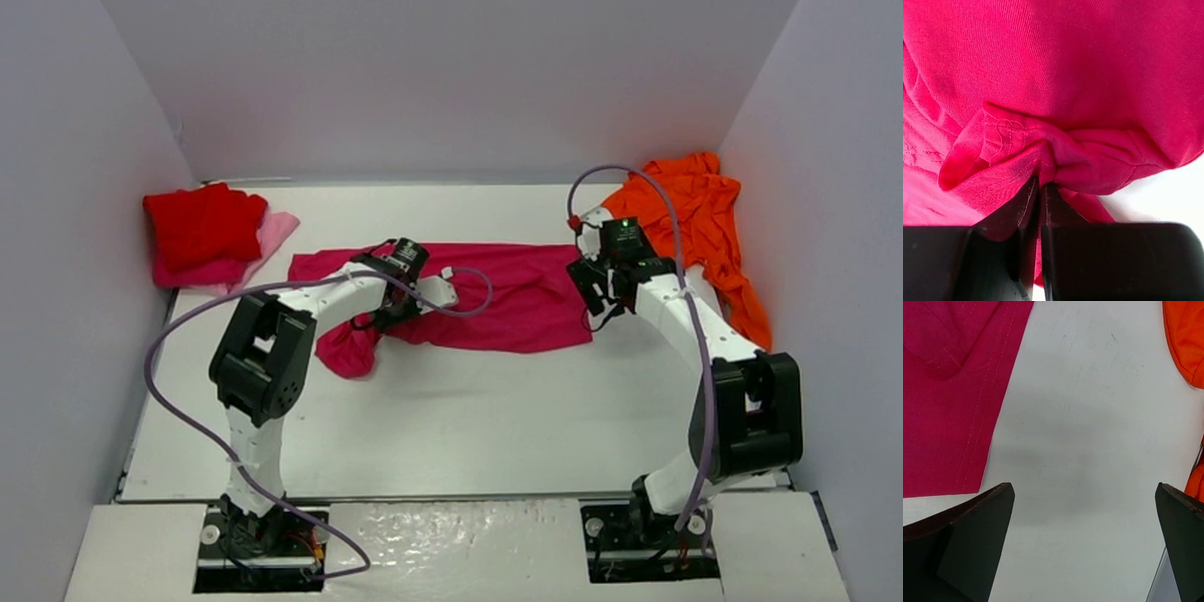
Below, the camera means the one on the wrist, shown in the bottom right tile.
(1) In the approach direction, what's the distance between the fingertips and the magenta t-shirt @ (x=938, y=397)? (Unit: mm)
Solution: 75 millimetres
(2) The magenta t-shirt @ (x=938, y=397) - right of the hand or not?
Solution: no
